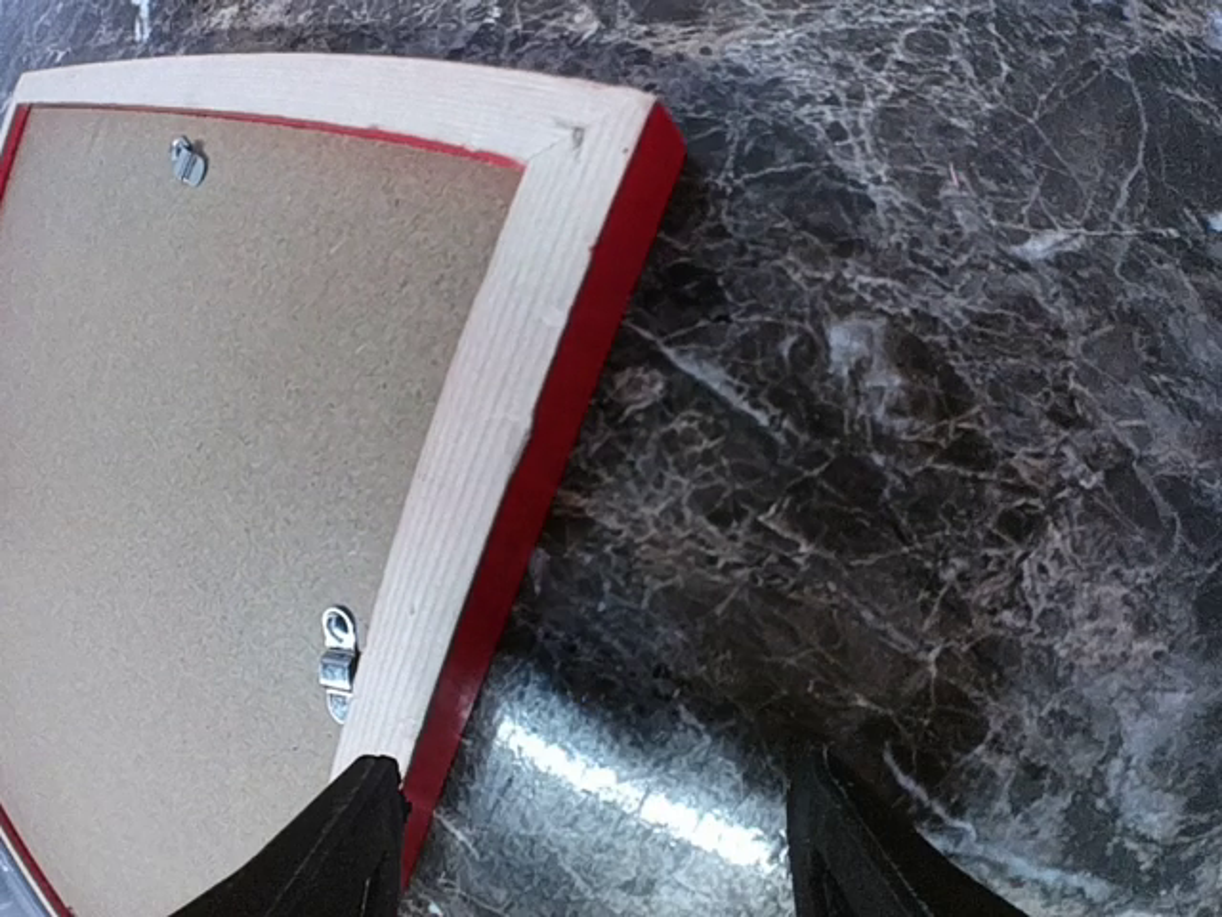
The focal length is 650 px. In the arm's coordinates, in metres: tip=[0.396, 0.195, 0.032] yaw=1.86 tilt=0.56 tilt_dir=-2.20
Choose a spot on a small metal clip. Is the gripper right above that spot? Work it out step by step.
Small metal clip: pixel (188, 163)
Where the gripper would land: (633, 745)
Gap right in the picture ~ -0.127 m
Gap up in the picture ~ 0.136 m
Picture right, in the arm's axes = (cos(yaw), sin(yaw)) = (cos(1.86), sin(1.86)) = (-0.285, 0.958)
Picture up, in the arm's axes = (-sin(yaw), cos(yaw)) = (-0.958, -0.285)
Move = gap right * picture right + gap up * picture up = -0.127 * (-0.285, 0.958) + 0.136 * (-0.958, -0.285) = (-0.094, -0.160) m
Target = tip + move = (0.396, 0.195) + (-0.094, -0.160) = (0.302, 0.035) m
Length of the move = sqrt((-0.094)**2 + (-0.160)**2) = 0.186 m
Lined up (within 0.02 m)? 0.186 >= 0.02, so no
